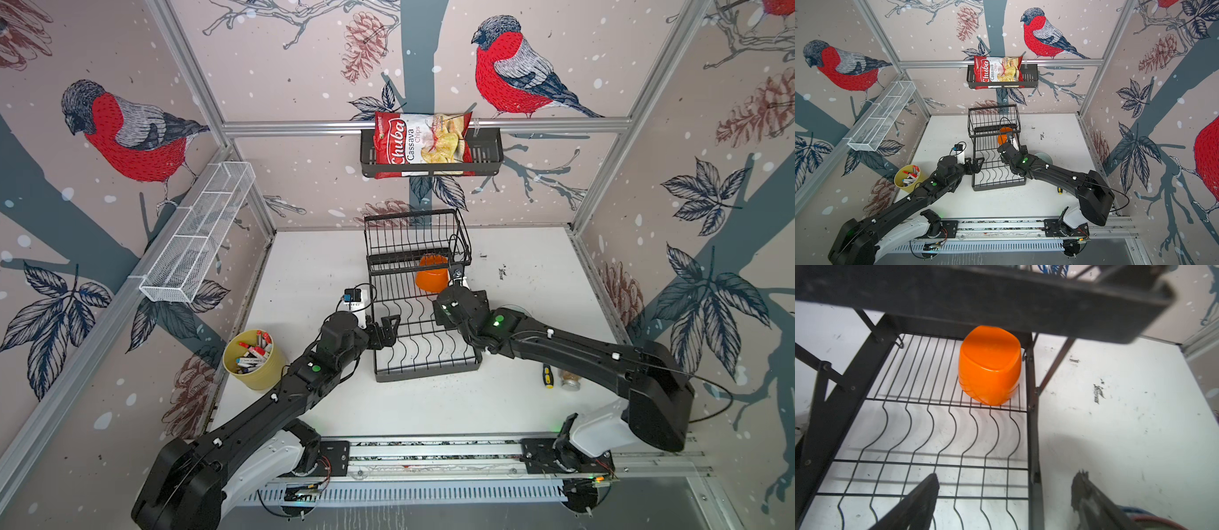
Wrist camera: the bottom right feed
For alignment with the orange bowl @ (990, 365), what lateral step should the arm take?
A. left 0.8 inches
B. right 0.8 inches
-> A.
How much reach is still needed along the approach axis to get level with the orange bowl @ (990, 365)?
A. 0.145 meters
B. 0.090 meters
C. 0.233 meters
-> A.
